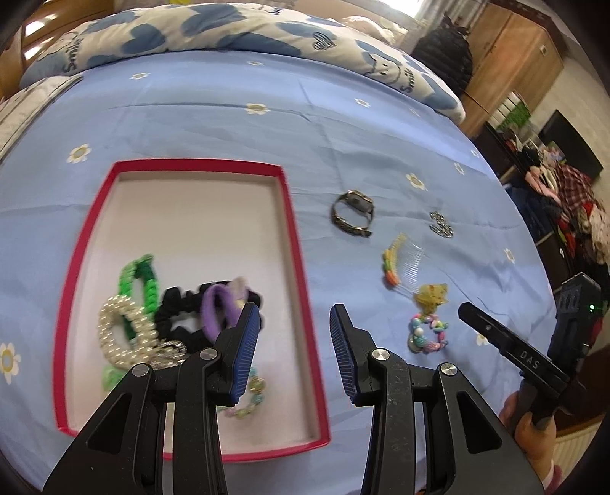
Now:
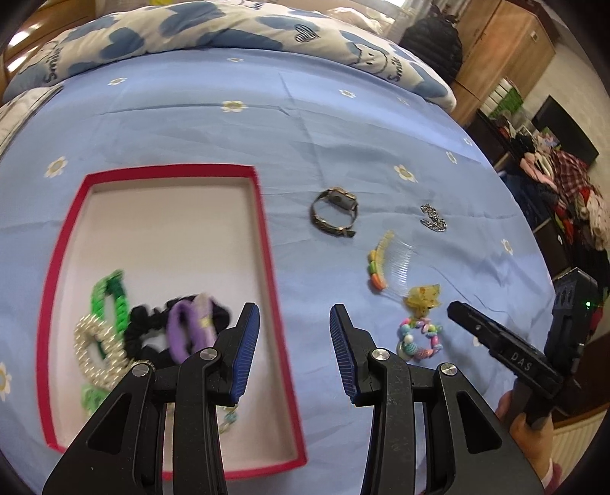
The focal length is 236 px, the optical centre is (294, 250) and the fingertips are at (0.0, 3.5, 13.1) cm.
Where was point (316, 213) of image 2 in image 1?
[336, 213]
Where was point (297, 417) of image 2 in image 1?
[322, 399]
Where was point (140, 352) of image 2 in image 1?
[171, 333]
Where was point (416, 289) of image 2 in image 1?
[426, 286]
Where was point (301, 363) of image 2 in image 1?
[324, 349]
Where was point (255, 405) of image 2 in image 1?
[281, 387]
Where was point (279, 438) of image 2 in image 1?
[304, 419]
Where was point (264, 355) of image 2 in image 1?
[290, 340]
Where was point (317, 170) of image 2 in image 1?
[336, 173]
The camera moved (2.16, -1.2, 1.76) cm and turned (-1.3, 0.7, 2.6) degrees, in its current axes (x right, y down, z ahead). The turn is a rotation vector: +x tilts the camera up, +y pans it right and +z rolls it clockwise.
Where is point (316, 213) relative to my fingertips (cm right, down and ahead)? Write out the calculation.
In image 1: (336, 213)
Lens distortion: too large to triangulate
Depth by eye ≈ 26.5 cm
Right of the camera = (x - centre x) · depth / focal length = (316 - 294) · 26.5 / 236 = 2.5 cm
Down from the camera = (y - centre y) · depth / focal length = (213 - 250) · 26.5 / 236 = -4.2 cm
Offset = (right, down, depth) - fingertips = (2.5, -4.2, 26.5) - (0.0, 3.5, 13.1) = (2.5, -7.7, 13.4) cm
Between the fingers? no
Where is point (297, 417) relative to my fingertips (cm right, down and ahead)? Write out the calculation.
In image 1: (322, 399)
Lens distortion: too large to triangulate
Depth by eye ≈ 13.2 cm
Right of the camera ≈ 0.2 cm
Down from the camera ≈ 11.5 cm
Offset = (right, down, depth) - fingertips = (0.2, 11.5, 13.2) - (0.0, 3.5, 13.1) = (0.2, 8.0, 0.1) cm
Between the fingers? no
